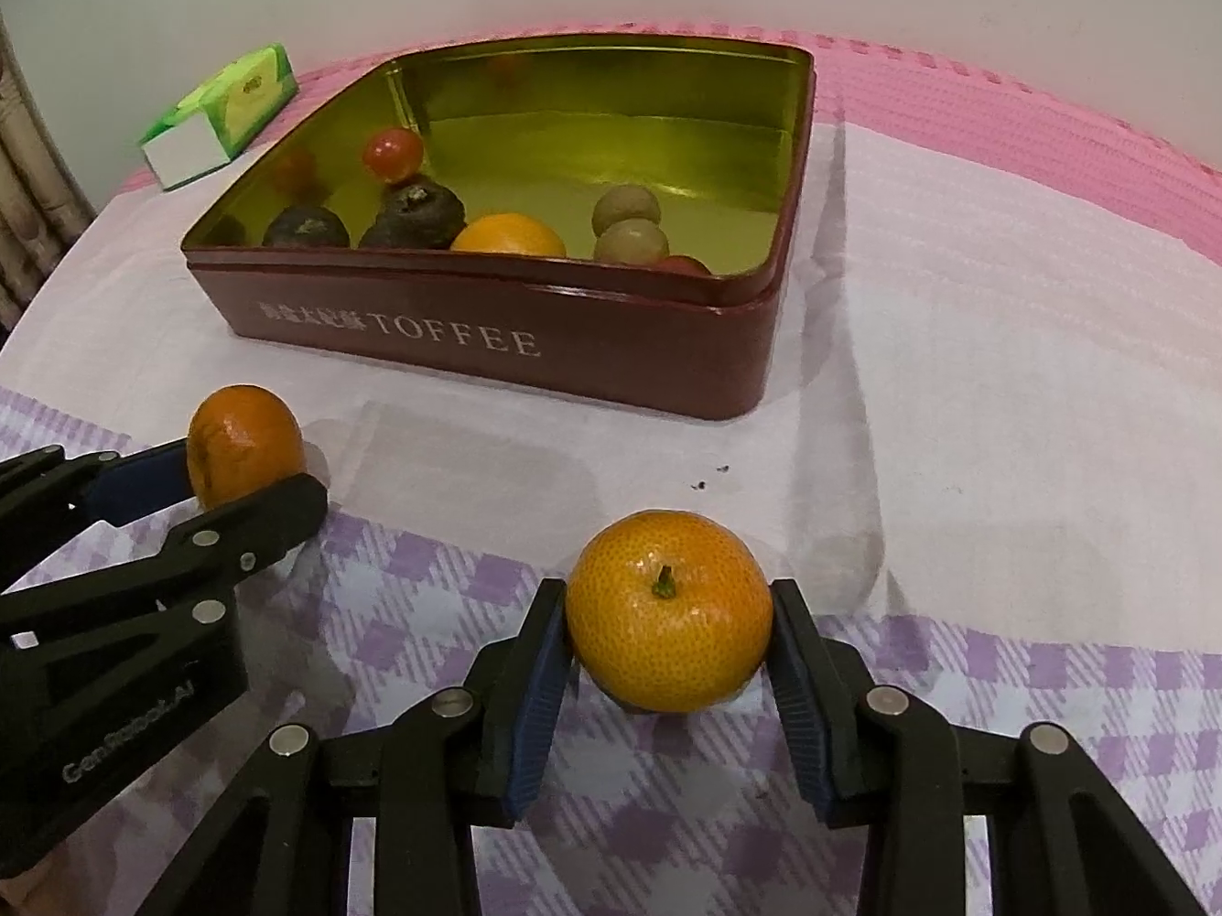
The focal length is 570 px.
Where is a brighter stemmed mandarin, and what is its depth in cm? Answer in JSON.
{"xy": [668, 621], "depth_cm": 9.7}
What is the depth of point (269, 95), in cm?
33.1
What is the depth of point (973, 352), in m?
0.172
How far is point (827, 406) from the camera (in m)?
0.160
